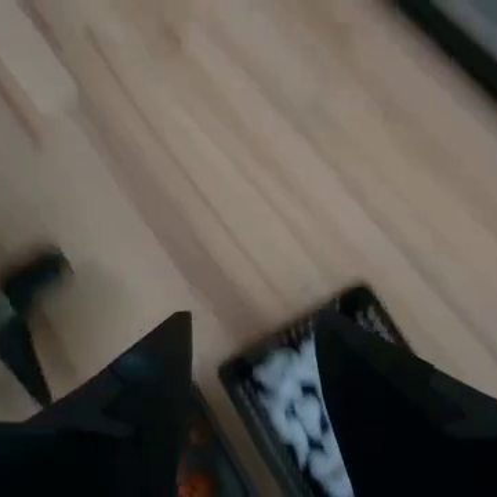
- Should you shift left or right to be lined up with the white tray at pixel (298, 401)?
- The white tray at pixel (298, 401)? right.
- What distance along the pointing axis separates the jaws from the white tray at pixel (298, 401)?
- Approximately 0.147 metres.
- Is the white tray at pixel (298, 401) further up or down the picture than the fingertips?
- The white tray at pixel (298, 401) is further down in the picture.
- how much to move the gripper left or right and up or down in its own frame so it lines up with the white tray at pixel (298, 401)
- Move the gripper 0.047 metres to the right and 0.142 metres down.
